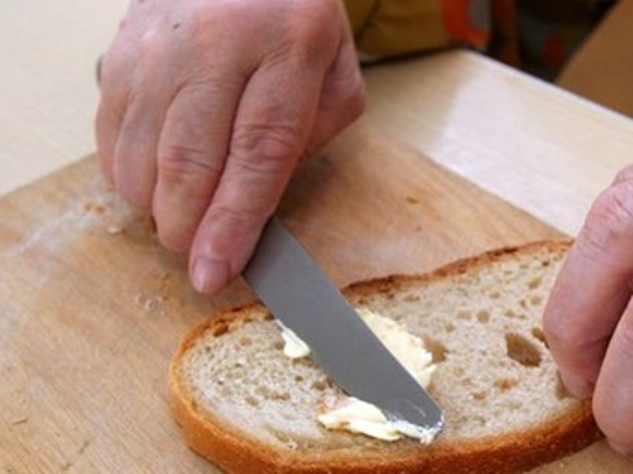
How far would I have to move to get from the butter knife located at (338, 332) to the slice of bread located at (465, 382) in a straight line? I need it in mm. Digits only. 42
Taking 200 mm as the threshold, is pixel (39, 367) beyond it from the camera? yep
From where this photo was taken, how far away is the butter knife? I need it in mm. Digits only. 569
